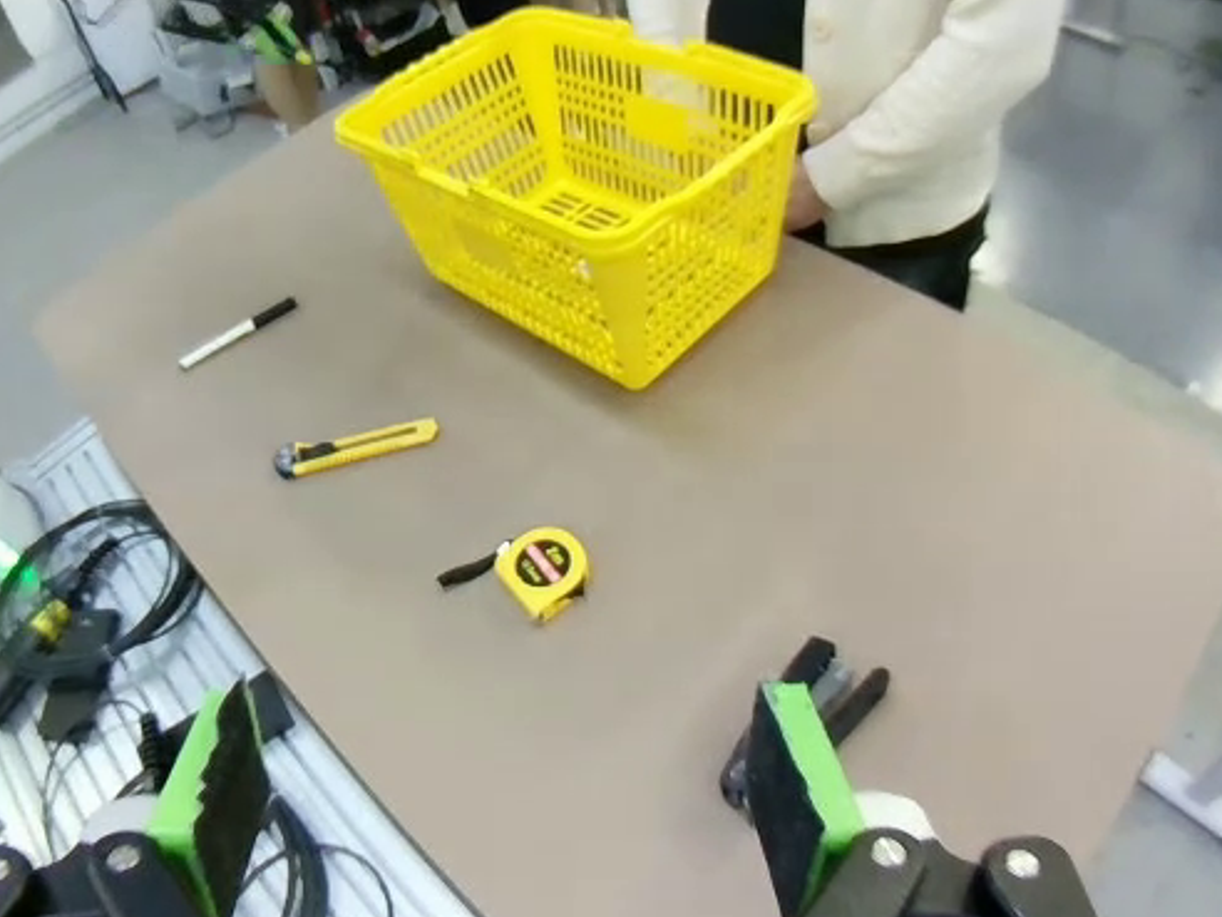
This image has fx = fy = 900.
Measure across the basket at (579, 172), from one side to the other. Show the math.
True size ≈ 27.9 cm
Edge pixels: (490, 309), (643, 41)
Size in pixels = sqrt((643 - 490)^2 + (309 - 41)^2) = 309 px
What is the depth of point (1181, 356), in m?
1.647
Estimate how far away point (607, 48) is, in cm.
77.8
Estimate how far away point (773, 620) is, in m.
0.566
